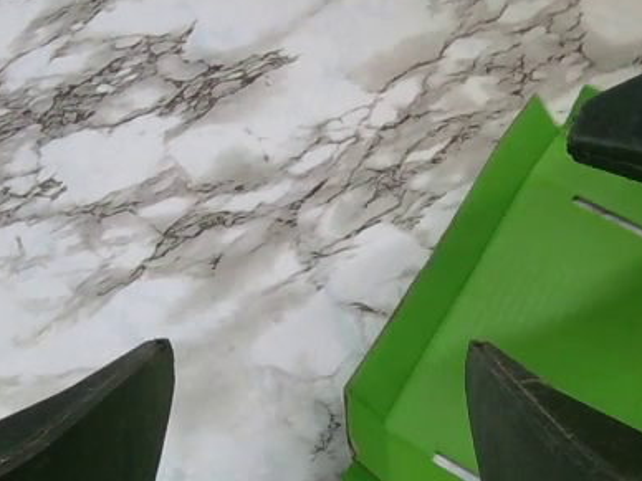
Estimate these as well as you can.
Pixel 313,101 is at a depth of 30.4 centimetres.
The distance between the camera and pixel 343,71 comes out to 31.2 centimetres.
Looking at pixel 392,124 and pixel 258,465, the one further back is pixel 392,124.
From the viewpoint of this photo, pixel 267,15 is 33.4 centimetres away.
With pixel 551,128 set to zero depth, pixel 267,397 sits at -3.9 centimetres.
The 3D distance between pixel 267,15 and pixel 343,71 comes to 5.5 centimetres.
